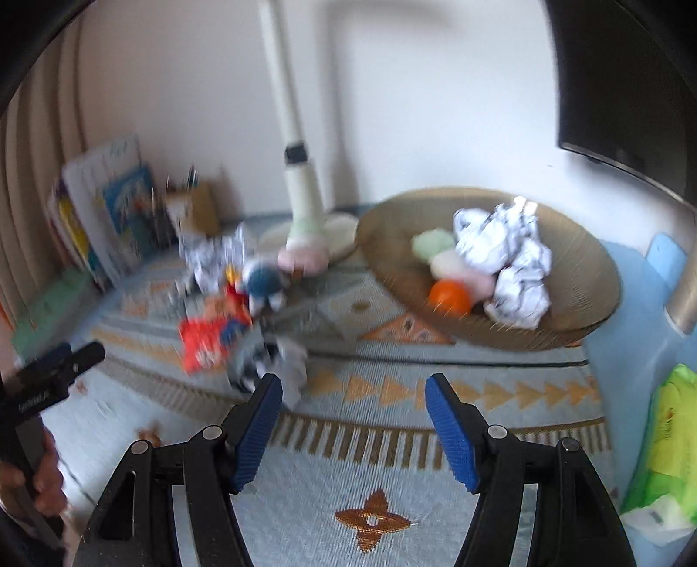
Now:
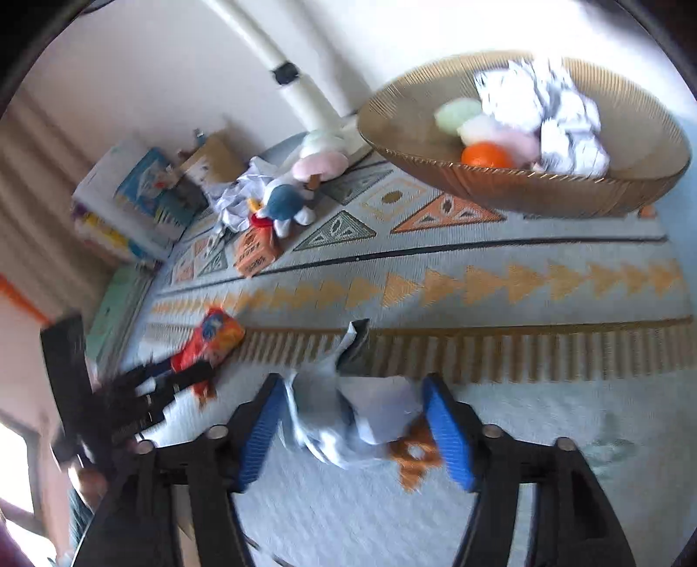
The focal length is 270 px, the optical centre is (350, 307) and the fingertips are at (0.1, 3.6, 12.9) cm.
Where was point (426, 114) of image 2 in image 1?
[406, 236]
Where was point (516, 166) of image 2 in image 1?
[472, 305]
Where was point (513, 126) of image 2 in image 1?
[478, 267]
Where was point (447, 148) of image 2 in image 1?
[416, 272]
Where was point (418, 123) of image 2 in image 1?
[398, 243]
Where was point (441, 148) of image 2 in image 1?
[412, 272]
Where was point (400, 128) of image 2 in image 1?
[384, 246]
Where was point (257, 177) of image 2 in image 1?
[240, 247]
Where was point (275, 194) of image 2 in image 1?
[258, 274]
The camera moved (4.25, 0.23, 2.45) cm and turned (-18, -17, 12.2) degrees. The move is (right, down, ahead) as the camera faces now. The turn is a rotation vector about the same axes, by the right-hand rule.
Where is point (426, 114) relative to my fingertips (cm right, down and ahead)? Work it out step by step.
In image 1: (406, 236)
Lens distortion: too large to triangulate
Depth: about 21.3 cm
Right of the camera: about 7.7 cm
Down from the camera: about -19.5 cm
From the fingertips = (right, down, depth) - fingertips = (7.7, -19.5, 21.3) - (0.1, 3.6, 12.9) = (7.6, -23.1, 8.4) cm
Is that point where the fingertips would close? no
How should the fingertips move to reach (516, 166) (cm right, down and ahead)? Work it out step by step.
In image 1: (472, 305)
Lens distortion: too large to triangulate
Depth: about 14.1 cm
Right of the camera: about 11.4 cm
Down from the camera: about -9.7 cm
From the fingertips = (right, down, depth) - fingertips = (11.4, -9.7, 14.1) - (0.1, 3.6, 12.9) = (11.3, -13.3, 1.2) cm
Is that point where the fingertips would close? no
